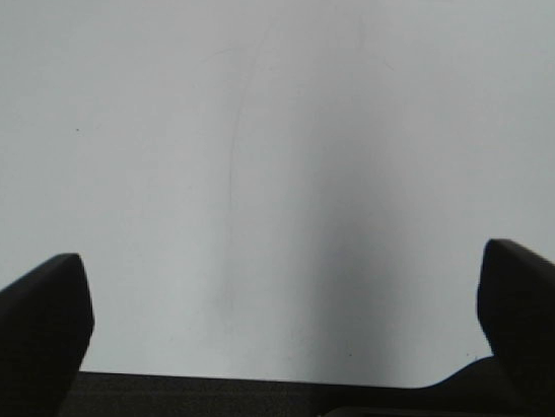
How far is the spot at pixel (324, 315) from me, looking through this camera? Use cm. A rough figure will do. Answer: 36cm
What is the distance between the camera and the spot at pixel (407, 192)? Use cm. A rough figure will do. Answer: 37cm
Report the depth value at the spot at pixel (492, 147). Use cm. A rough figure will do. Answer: 37cm
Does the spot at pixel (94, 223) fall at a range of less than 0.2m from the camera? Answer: no
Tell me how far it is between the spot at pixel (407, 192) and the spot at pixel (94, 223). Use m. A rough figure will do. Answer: 0.23m
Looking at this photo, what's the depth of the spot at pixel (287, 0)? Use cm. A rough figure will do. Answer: 39cm
